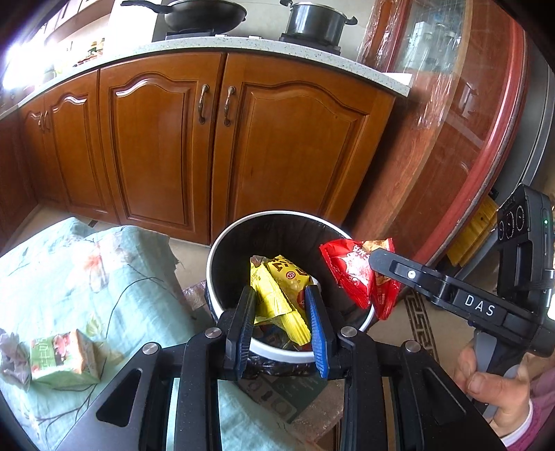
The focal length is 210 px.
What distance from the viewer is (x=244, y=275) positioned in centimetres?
30.3

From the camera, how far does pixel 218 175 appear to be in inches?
23.93

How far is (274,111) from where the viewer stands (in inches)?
18.76

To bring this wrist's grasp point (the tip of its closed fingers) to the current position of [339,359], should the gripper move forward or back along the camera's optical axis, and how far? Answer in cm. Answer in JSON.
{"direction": "back", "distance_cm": 6.3}

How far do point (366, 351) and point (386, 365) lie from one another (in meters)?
0.011

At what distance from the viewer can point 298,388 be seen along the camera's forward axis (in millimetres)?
333

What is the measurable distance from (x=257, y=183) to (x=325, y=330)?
58.7 cm

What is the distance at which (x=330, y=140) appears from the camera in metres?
0.521

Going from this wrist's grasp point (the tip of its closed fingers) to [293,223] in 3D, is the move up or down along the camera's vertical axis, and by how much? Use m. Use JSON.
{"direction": "up", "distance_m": 0.055}

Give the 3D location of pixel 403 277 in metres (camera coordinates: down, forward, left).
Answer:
(0.025, 0.122, -0.080)

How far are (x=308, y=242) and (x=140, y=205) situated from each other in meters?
0.693

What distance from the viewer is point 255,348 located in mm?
167

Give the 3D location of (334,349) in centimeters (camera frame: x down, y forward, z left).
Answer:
(4.2, 7.1, -2.1)

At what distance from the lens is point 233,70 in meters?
0.398

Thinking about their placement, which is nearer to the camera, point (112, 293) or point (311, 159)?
point (112, 293)

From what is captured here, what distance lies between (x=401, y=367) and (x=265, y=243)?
268 mm

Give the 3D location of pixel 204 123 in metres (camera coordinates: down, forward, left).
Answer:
(-0.304, 0.493, 0.202)

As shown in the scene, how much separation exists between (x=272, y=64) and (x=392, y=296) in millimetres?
523

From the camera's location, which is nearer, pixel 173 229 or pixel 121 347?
pixel 121 347

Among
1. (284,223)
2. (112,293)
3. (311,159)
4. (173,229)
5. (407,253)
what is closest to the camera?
(112,293)

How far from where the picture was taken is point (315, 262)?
33.0 centimetres

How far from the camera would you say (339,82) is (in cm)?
40.7

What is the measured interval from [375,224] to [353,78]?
43.6 cm

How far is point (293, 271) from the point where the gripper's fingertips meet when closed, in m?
0.018

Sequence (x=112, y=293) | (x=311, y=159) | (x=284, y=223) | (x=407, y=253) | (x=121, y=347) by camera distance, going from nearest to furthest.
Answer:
(x=121, y=347) → (x=112, y=293) → (x=284, y=223) → (x=407, y=253) → (x=311, y=159)

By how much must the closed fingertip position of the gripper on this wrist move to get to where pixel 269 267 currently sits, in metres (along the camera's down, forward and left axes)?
(-0.015, 0.007, 0.007)

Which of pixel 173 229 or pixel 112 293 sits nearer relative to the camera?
pixel 112 293
